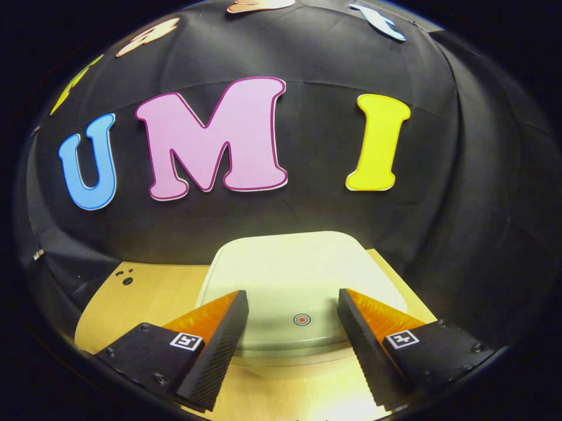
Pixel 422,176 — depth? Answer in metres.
0.445
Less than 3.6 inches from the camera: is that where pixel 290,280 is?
No
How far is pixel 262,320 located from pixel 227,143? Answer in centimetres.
36.6
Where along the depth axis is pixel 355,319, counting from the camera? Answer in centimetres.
9.0
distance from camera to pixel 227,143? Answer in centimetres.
36.5
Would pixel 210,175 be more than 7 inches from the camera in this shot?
Yes
